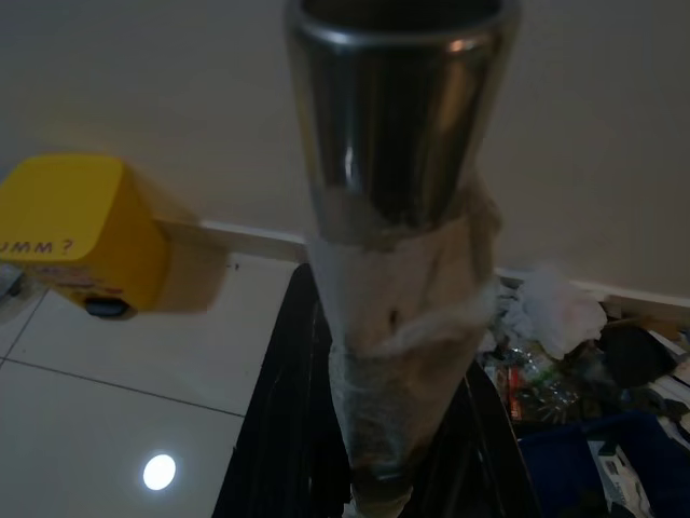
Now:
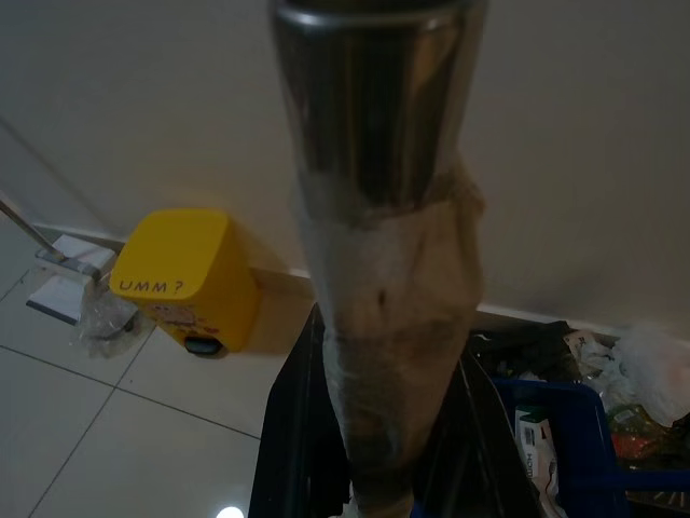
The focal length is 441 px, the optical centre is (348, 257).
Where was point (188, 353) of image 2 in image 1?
[89, 316]
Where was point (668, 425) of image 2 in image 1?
[560, 358]
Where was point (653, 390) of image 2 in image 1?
[550, 327]
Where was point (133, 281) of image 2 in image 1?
[8, 241]
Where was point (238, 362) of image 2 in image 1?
[148, 321]
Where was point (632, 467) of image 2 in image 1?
[525, 396]
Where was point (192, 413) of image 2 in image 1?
[99, 379]
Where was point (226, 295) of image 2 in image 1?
[128, 252]
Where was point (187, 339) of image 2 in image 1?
[86, 301]
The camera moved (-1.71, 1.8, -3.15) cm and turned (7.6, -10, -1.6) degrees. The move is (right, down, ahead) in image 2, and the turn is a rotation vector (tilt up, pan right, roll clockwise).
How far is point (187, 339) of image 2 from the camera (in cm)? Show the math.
Same point in image 1: (86, 301)
Lens distortion: small
Corrected for the turn = (86, 301) rotated by (-7.6, 10, 1.6) degrees = (175, 349)
Parallax in x = 175 − 187 = -12 px
Pixels from centre = 175 − 348 = -173 px
Depth = (focal length × move right − pixels from centre × move ahead) / parallax = (441 × (-1.71) − (-173) × (-3.15)) / (-12) = (-754.11 − 544.95) / (-12) = -1299.06 / (-12) = 108.3 cm
